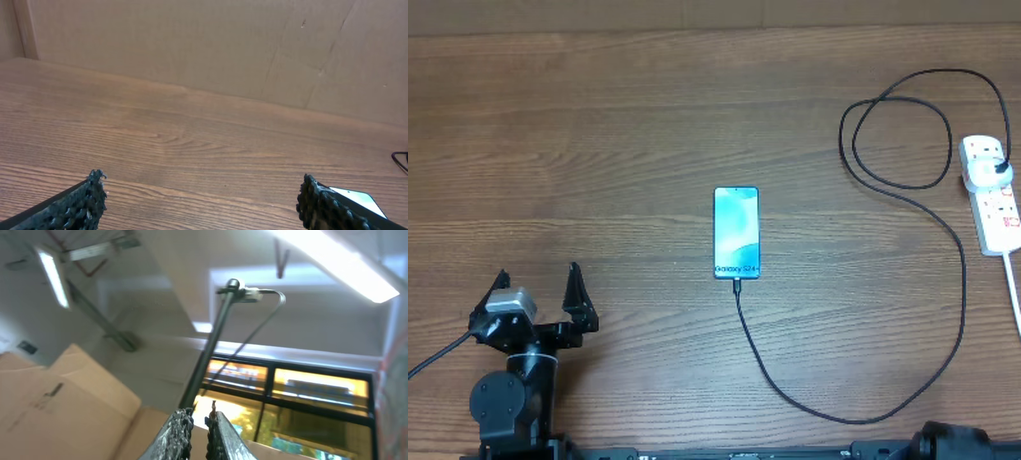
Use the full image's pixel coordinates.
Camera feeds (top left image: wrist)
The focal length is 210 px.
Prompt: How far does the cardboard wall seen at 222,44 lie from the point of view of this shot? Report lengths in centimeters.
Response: 56.7 centimeters

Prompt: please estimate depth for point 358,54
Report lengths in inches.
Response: 22.1 inches

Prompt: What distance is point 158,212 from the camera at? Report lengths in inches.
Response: 10.4 inches

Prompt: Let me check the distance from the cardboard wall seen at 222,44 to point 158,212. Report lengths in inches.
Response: 17.8 inches

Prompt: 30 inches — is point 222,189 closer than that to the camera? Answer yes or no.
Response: Yes

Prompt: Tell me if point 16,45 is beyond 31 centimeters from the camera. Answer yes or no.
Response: Yes

